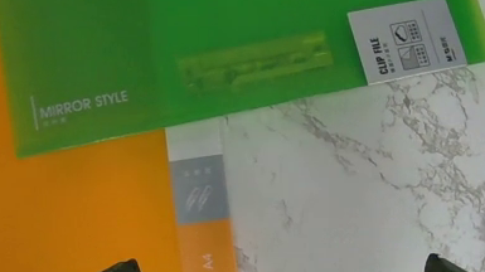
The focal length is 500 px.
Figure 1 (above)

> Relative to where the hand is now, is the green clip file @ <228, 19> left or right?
left
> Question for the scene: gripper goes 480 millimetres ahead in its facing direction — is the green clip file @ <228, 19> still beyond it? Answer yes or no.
no
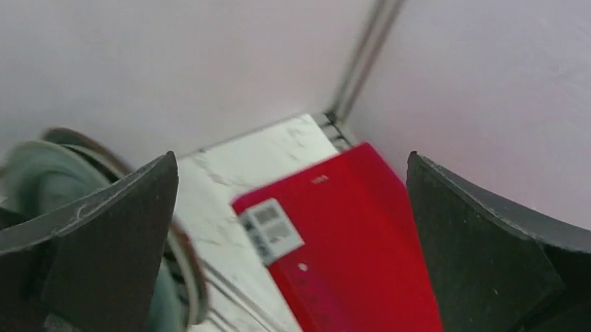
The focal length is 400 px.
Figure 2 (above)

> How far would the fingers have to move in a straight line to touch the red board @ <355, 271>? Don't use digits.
three hundred ninety-eight millimetres
